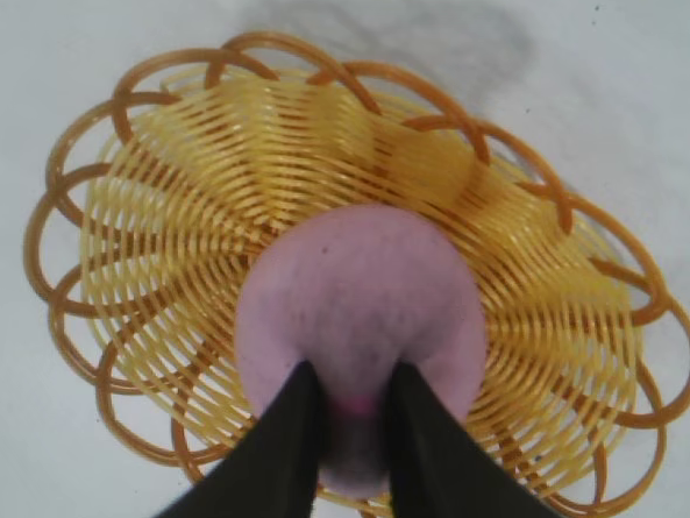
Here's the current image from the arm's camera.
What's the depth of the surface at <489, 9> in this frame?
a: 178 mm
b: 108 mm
a

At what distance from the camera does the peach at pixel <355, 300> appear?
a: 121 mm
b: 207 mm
a

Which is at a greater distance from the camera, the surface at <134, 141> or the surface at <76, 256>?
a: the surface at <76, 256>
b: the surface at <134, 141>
a

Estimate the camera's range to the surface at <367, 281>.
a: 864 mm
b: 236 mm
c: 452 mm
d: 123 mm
d

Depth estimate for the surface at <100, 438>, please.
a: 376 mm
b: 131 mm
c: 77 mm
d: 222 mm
d

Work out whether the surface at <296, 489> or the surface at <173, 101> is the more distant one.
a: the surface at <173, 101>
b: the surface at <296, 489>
a

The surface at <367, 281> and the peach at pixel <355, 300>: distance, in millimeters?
5 mm

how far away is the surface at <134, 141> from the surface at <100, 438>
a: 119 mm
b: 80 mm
a

